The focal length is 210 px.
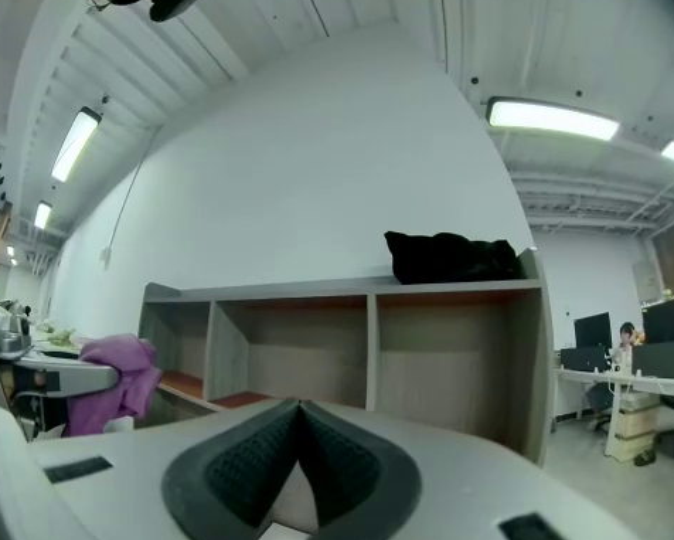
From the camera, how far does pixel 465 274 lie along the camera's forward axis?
31.9 cm

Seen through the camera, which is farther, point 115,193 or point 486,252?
point 115,193

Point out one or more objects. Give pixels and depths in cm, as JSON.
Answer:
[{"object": "black bag", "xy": [455, 258], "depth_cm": 33.9}]

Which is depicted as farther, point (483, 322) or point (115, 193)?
point (115, 193)

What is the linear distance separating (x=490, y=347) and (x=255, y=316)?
515 mm

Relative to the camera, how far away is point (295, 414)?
89 millimetres

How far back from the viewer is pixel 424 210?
475 millimetres

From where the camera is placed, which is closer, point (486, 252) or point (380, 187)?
point (486, 252)

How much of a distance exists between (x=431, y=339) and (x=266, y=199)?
566 mm

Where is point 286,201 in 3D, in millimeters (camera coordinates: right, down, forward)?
(-138, -196, 584)

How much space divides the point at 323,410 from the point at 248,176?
0.759 meters

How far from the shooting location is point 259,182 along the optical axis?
642mm

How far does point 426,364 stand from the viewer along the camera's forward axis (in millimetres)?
372

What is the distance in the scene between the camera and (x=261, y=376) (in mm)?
438

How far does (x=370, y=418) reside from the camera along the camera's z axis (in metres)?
0.080

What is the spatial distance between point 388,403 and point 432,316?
0.186 metres

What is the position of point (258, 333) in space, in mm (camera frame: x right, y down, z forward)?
(-189, 154, 475)

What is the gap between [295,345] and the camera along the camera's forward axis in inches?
17.57
